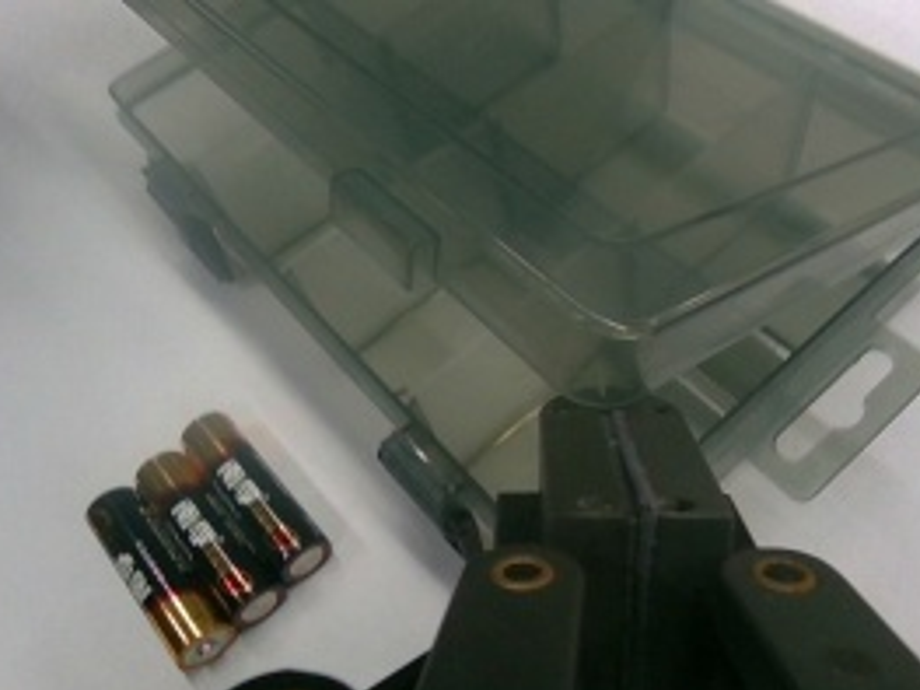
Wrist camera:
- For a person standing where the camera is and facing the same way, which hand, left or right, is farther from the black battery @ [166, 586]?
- right
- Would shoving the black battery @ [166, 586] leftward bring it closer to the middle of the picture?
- no
